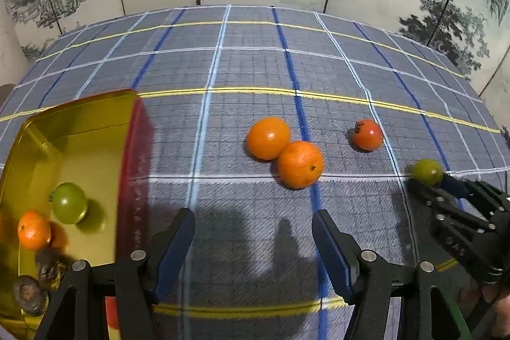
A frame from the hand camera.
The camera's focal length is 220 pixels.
To move the red tomato @ x=368, y=134 closer to the middle of the picture, which way would it have to go, left or right?
left

Cutting the print down the middle and keeping only the left piece, would you still have most of the red tomato @ x=368, y=134?
no

